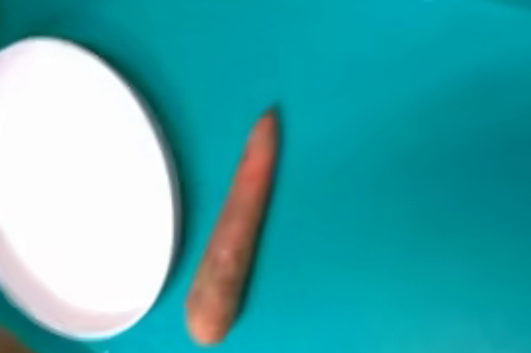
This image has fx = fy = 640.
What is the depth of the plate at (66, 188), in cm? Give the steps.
Real span ≈ 18.7 cm
Opposite edges: (12, 43), (121, 329)
Span in pixels = √((121 - 12)² + (329 - 43)²) = 306 px
Distance from the camera = focal length · real span / span in pixels = 640 · 18.7 / 306 = 39.1 cm
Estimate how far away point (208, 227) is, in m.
0.355
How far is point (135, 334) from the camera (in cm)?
40.5
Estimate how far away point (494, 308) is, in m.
0.275
